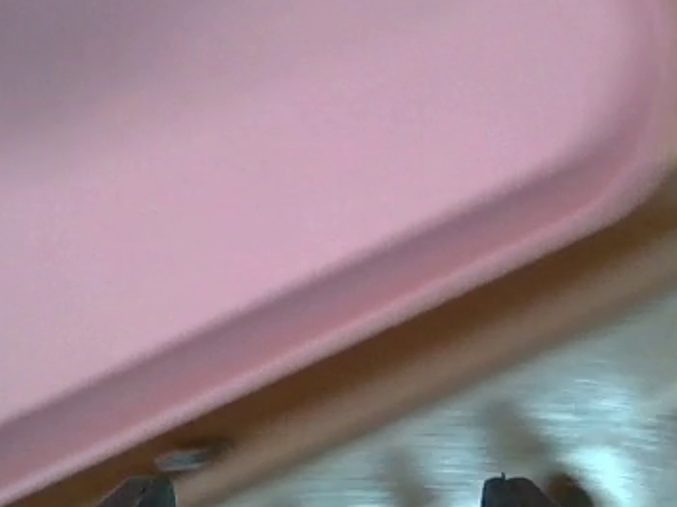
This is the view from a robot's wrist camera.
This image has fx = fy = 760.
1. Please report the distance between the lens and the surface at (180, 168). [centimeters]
Approximately 15.8 centimeters
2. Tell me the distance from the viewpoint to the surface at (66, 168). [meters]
Approximately 0.153 meters
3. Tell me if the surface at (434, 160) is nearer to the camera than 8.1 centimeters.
No
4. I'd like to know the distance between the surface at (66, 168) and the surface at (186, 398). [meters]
Approximately 0.053 meters
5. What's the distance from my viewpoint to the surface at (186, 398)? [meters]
Approximately 0.156 meters
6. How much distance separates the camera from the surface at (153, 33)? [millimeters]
Approximately 151 millimeters
